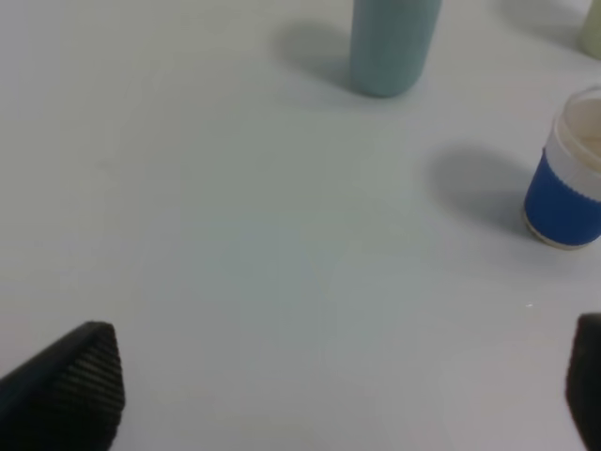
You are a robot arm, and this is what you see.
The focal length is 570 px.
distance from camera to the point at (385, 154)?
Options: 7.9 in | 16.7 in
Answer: 16.7 in
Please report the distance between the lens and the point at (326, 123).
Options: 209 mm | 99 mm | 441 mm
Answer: 441 mm
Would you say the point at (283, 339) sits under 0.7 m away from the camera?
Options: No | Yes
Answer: Yes
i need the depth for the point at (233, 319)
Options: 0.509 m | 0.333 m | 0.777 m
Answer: 0.333 m
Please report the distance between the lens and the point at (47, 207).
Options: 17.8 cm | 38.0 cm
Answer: 38.0 cm
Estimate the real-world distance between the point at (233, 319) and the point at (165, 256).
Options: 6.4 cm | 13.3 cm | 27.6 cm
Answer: 6.4 cm
